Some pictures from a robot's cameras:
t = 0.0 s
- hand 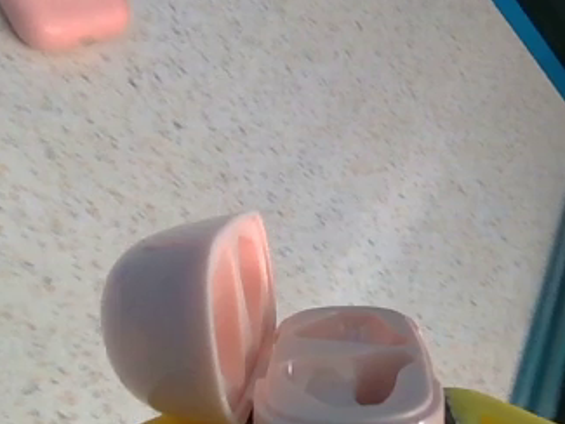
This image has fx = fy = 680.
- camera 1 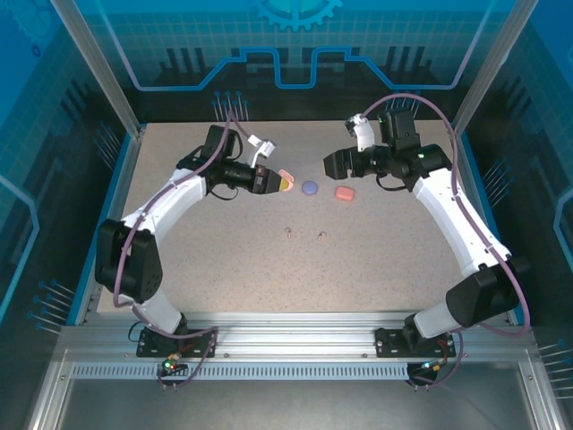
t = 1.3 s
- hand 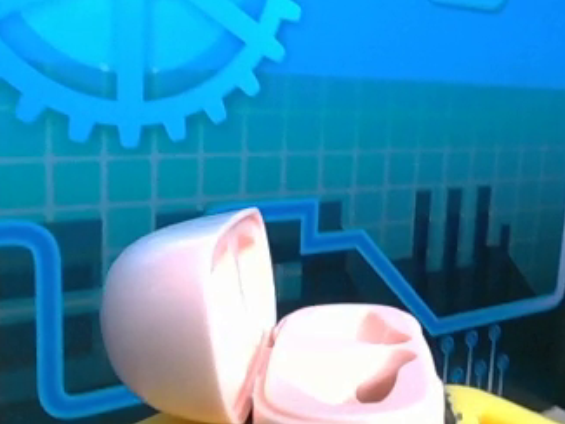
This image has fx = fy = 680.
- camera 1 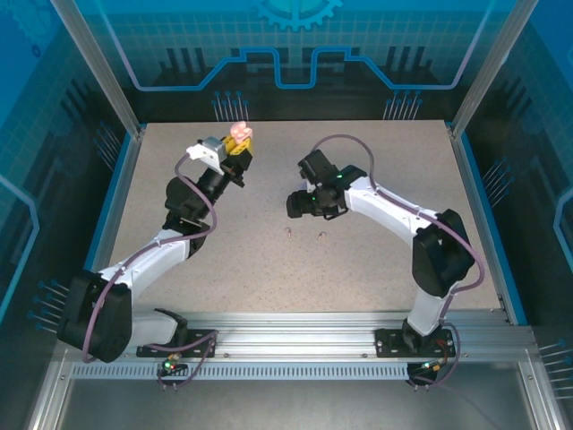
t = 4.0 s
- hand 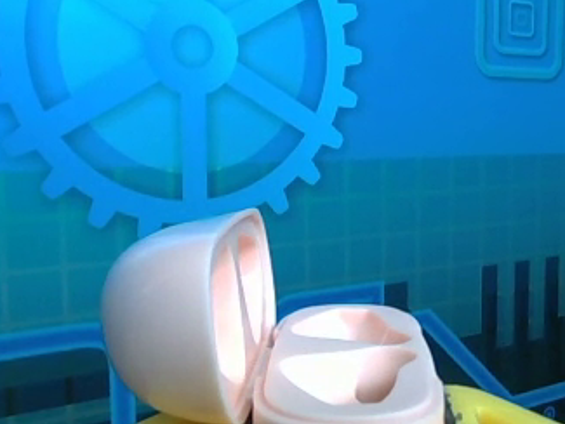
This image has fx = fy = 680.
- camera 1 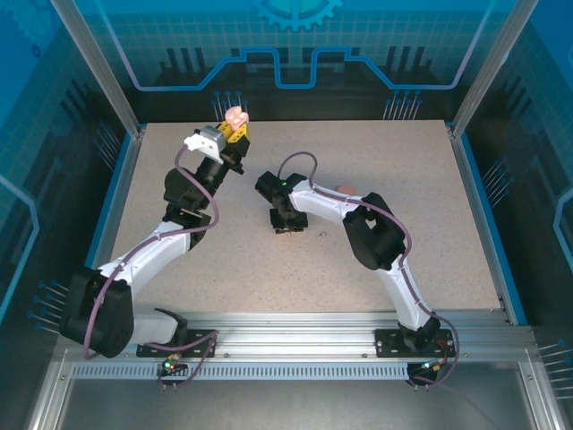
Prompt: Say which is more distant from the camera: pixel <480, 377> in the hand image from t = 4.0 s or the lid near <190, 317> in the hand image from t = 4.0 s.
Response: pixel <480, 377> in the hand image from t = 4.0 s

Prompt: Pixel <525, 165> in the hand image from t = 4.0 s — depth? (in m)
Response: 0.655

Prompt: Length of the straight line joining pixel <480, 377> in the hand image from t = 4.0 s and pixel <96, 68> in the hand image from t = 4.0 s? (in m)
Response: 0.454

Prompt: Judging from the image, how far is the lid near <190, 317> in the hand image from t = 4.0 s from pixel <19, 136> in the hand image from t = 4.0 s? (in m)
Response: 0.424

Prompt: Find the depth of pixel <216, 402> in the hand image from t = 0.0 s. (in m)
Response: 0.074

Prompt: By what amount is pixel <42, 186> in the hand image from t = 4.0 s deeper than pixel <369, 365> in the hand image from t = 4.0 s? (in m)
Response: 0.392

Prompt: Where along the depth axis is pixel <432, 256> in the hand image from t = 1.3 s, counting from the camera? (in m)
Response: 0.685

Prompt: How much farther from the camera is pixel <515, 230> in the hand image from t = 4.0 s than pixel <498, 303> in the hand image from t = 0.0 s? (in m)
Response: 0.169

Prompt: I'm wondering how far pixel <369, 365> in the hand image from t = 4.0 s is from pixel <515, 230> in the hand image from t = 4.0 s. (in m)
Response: 0.622

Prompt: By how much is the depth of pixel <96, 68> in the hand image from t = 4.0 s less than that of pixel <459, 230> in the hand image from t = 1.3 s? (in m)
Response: 0.224

